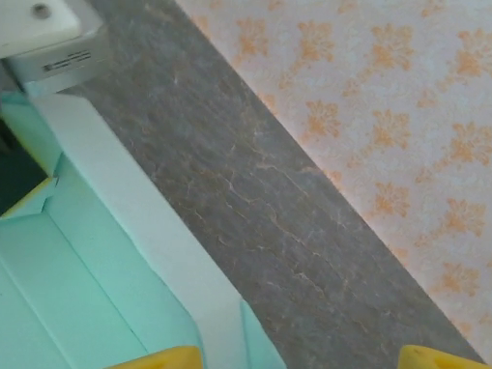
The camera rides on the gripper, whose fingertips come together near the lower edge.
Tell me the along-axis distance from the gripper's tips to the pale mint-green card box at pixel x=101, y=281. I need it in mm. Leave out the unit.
143
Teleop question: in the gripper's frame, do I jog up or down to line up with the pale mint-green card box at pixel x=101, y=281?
down
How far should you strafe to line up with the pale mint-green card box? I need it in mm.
135 to the left
